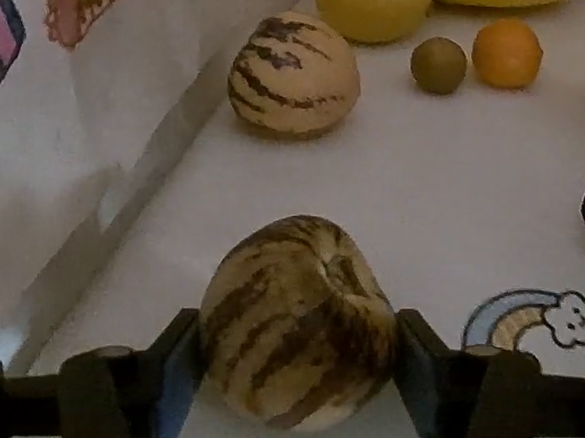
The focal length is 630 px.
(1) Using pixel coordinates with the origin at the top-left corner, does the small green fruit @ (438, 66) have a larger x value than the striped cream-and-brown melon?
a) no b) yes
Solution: b
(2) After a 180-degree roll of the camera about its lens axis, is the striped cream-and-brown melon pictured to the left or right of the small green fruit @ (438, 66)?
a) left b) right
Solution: b
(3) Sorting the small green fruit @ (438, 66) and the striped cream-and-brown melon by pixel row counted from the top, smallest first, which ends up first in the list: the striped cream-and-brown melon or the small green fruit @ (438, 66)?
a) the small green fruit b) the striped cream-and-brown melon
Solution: a
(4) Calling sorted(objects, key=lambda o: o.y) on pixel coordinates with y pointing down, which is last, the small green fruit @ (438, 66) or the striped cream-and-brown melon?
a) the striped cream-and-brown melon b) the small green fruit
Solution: a
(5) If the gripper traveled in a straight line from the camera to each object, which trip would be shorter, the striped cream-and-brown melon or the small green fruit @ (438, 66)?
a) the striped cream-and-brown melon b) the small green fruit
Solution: a
